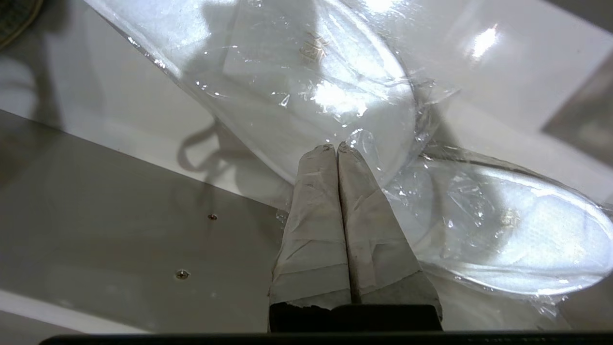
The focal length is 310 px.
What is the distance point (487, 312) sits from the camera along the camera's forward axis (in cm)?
28.8

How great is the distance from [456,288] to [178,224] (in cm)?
25.9

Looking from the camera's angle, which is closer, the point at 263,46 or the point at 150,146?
the point at 263,46

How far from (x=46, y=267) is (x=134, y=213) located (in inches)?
2.30

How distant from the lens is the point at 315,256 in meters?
0.075

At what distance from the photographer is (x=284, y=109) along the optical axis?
188mm

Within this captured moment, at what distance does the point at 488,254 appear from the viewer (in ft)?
0.804

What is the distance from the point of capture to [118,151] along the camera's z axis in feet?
0.838

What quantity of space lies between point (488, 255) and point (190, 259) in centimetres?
22.7

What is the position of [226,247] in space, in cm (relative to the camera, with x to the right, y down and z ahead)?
(-5.8, 5.4, 22.4)

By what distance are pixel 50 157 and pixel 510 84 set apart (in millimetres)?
342

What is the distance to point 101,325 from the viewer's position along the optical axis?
0.158m

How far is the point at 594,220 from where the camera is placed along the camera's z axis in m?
0.237

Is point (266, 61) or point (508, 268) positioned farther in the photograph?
point (508, 268)

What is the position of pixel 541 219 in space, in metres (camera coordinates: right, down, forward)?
(0.184, 0.037, 0.239)

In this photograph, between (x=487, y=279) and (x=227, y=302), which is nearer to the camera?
(x=227, y=302)

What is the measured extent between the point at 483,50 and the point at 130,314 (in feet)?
0.903

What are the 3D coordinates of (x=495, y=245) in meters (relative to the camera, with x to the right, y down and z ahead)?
(0.150, 0.058, 0.243)

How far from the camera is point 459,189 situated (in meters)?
0.237

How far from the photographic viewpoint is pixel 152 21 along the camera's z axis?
17.7 centimetres

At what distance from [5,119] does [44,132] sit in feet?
0.091
